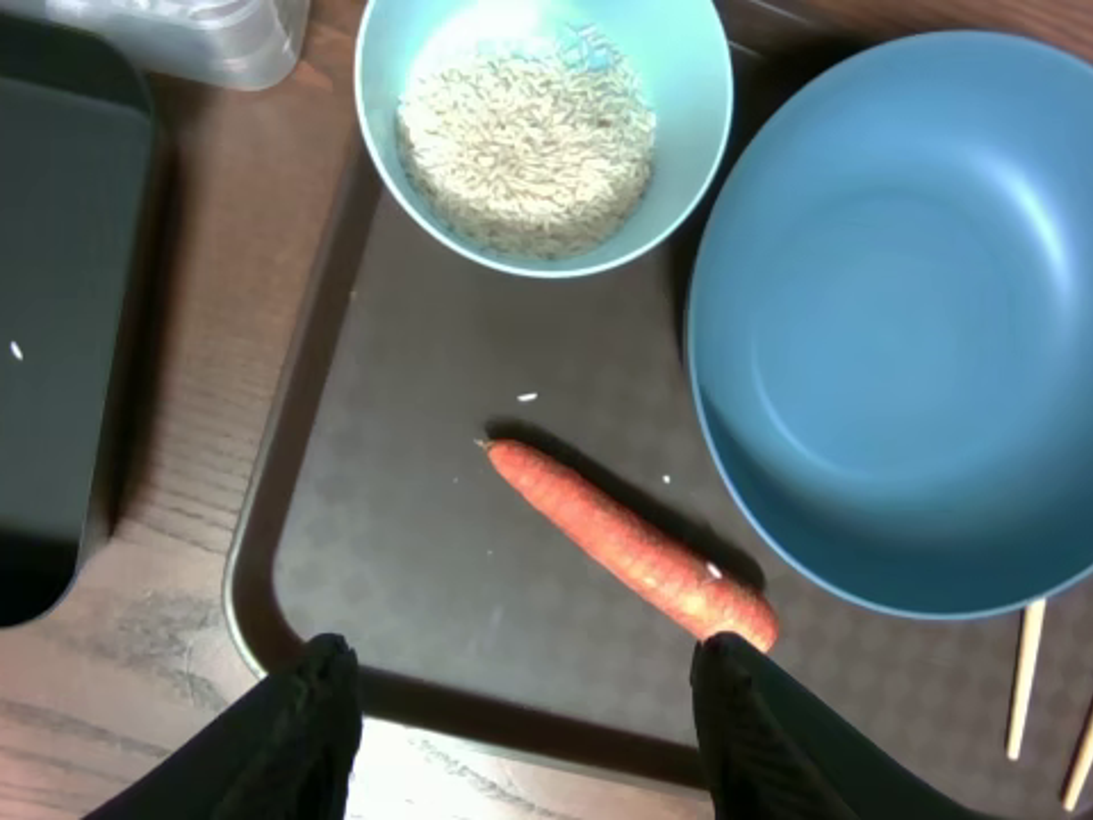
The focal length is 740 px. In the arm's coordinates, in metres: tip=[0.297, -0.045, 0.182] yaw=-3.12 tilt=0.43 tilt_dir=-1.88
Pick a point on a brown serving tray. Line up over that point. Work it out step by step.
Brown serving tray: pixel (395, 554)
Spot straight below the gripper: (445, 474)
Gap right in the picture ≈ -0.019 m
Gap up in the picture ≈ -0.032 m
Picture right, in the arm's axes = (cos(yaw), sin(yaw)) = (cos(-3.12), sin(-3.12)) = (-1.000, -0.022)
Picture up, in the arm's axes = (-sin(yaw), cos(yaw)) = (0.022, -1.000)
Move = gap right × picture right + gap up × picture up = -0.019 × (-1.000, -0.022) + (-0.032) × (0.022, -1.000) = (0.018, 0.032) m
New position = tip + move = (0.297, -0.045) + (0.018, 0.032) = (0.315, -0.013) m
Distance to move = √(0.018² + 0.032²) = 0.037 m
Lined up already (within 0.02 m)? 0.037 ≥ 0.02, so no
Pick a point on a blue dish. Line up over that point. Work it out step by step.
Blue dish: pixel (957, 306)
Spot straight below the gripper: (445, 474)
Gap right in the picture ≈ 0.207 m
Gap up in the picture ≈ 0.068 m
Picture right, in the arm's axes = (cos(yaw), sin(yaw)) = (cos(-3.12), sin(-3.12)) = (-1.000, -0.022)
Picture up, in the arm's axes = (-sin(yaw), cos(yaw)) = (0.022, -1.000)
Move = gap right × picture right + gap up × picture up = 0.207 × (-1.000, -0.022) + 0.068 × (0.022, -1.000) = (-0.206, -0.073) m
New position = tip + move = (0.297, -0.045) + (-0.206, -0.073) = (0.091, -0.118) m
Distance to move = √((-0.206)² + (-0.073)²) = 0.219 m
Lined up already (within 0.02 m)? 0.219 ≥ 0.02, so no
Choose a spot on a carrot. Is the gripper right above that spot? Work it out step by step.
Carrot: pixel (647, 559)
Spot straight below the gripper: (445, 474)
Gap right in the picture ≈ 0.072 m
Gap up in the picture ≈ -0.029 m
Picture right, in the arm's axes = (cos(yaw), sin(yaw)) = (cos(-3.12), sin(-3.12)) = (-1.000, -0.022)
Picture up, in the arm's axes = (-sin(yaw), cos(yaw)) = (0.022, -1.000)
Move = gap right × picture right + gap up × picture up = 0.072 × (-1.000, -0.022) + (-0.029) × (0.022, -1.000) = (-0.073, 0.027) m
New position = tip + move = (0.297, -0.045) + (-0.073, 0.027) = (0.224, -0.018) m
Distance to move = √((-0.073)² + 0.027²) = 0.078 m
Lined up (within 0.02 m)? 0.078 ≥ 0.02, so no
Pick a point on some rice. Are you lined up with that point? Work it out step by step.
Rice: pixel (527, 121)
Spot straight below the gripper: (445, 474)
Gap right in the picture ≈ 0.027 m
Gap up in the picture ≈ 0.126 m
Picture right, in the arm's axes = (cos(yaw), sin(yaw)) = (cos(-3.12), sin(-3.12)) = (-1.000, -0.022)
Picture up, in the arm's axes = (-sin(yaw), cos(yaw)) = (0.022, -1.000)
Move = gap right × picture right + gap up × picture up = 0.027 × (-1.000, -0.022) + 0.126 × (0.022, -1.000) = (-0.024, -0.127) m
New position = tip + move = (0.297, -0.045) + (-0.024, -0.127) = (0.273, -0.172) m
Distance to move = √((-0.024)² + (-0.127)²) = 0.129 m
Lined up (within 0.02 m)? 0.129 ≥ 0.02, so no
